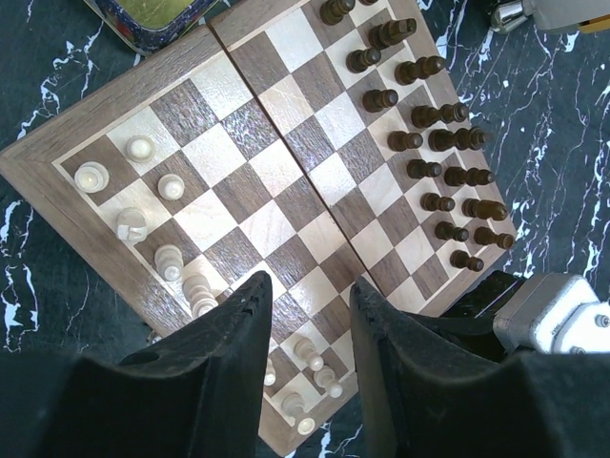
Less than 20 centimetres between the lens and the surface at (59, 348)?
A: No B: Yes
A
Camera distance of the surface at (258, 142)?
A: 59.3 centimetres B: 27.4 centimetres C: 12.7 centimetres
B
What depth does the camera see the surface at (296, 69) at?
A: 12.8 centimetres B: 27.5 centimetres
B
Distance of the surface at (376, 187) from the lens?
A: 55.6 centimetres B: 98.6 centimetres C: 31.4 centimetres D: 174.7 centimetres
C
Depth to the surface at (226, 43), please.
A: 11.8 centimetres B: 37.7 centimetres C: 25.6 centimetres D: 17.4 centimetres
C
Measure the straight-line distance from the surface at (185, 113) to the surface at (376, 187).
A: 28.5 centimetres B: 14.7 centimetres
B
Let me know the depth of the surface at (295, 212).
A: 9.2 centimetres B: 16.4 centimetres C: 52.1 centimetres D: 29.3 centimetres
D
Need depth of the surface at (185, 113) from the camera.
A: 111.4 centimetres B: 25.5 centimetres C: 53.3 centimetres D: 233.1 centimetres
B
